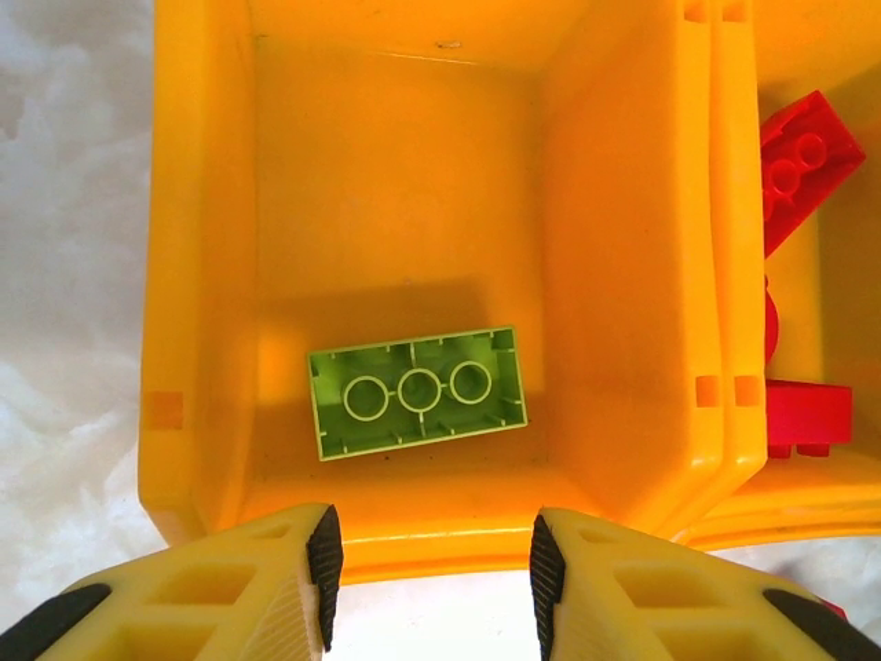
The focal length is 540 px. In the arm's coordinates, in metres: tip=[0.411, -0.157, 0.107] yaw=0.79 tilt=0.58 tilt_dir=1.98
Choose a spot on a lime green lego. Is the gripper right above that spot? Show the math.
Lime green lego: at (393, 395)
Spot straight below the gripper: (372, 459)
Offset right in the image ≈ 0.004 m
Offset up in the image ≈ 0.020 m
Image right, in the arm's axes = (cos(yaw), sin(yaw)) = (cos(0.79), sin(0.79)) = (0.704, 0.710)
Image up, in the arm's axes = (-sin(yaw), cos(yaw)) = (-0.710, 0.704)
Move = offset right × image right + offset up × image up = 0.004 × (0.704, 0.710) + 0.020 × (-0.710, 0.704) = (-0.011, 0.017) m
Goal = tip + move = (0.411, -0.157) + (-0.011, 0.017) = (0.400, -0.140) m
Length of the move = √((-0.011)² + 0.017²) = 0.02025 m
Lined up (within 0.02 m)? 0.02025 ≥ 0.02, so no
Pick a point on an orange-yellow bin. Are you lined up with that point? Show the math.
Orange-yellow bin: at (380, 171)
Spot straight below the gripper: (372, 459)
Offset right in the image ≈ 0.001 m
Offset up in the image ≈ 0.097 m
Image right, in the arm's axes = (cos(yaw), sin(yaw)) = (cos(0.79), sin(0.79)) = (0.704, 0.710)
Image up, in the arm's axes = (-sin(yaw), cos(yaw)) = (-0.710, 0.704)
Move = offset right × image right + offset up × image up = 0.001 × (0.704, 0.710) + 0.097 × (-0.710, 0.704) = (-0.068, 0.069) m
Goal = tip + move = (0.411, -0.157) + (-0.068, 0.069) = (0.343, -0.088) m
Length of the move = √((-0.068)² + 0.069²) = 0.097 m
Lined up (within 0.02 m)? 0.097 ≥ 0.02, so no
